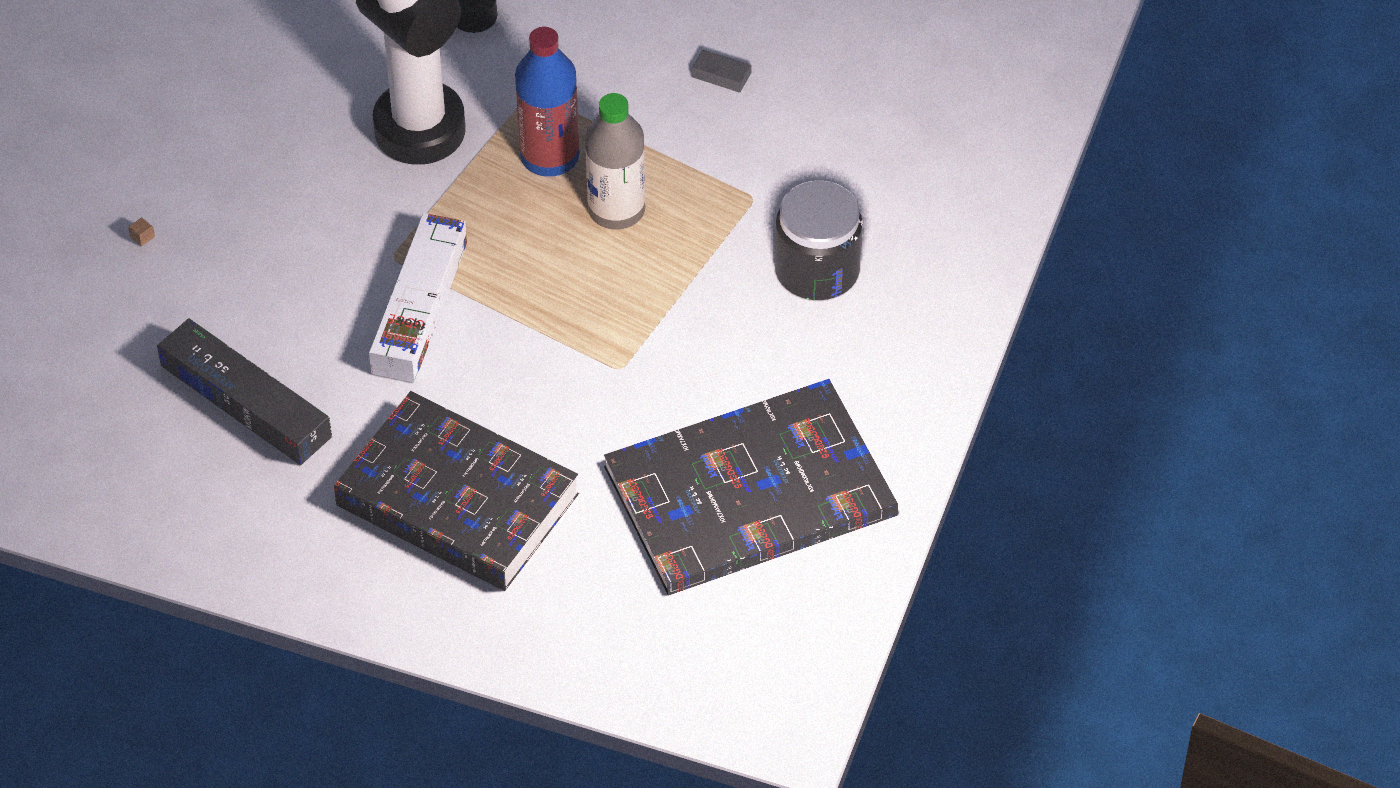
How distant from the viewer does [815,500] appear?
3.705 meters

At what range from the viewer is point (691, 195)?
156.05 inches

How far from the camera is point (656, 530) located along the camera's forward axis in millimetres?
3684

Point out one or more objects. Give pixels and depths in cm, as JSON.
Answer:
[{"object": "bottle", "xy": [547, 106], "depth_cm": 388.9}, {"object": "block", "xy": [141, 231], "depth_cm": 391.3}]

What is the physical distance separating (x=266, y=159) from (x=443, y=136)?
193 mm

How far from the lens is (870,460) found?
12.250 ft

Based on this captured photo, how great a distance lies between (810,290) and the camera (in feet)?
12.671

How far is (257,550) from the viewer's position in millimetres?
3695

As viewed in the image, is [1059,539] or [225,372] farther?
[1059,539]

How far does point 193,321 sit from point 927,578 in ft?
3.434

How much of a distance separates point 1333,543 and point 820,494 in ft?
3.285

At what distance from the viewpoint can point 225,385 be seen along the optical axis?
3771 millimetres

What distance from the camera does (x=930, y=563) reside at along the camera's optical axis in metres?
4.462

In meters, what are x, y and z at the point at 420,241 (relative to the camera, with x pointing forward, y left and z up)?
(3.878, 0.288, 0.157)

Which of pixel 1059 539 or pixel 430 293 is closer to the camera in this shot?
pixel 430 293

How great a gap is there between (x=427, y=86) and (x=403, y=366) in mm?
319

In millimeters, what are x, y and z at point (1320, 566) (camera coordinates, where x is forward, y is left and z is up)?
(4459, -736, -205)

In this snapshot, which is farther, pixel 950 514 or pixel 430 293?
pixel 950 514
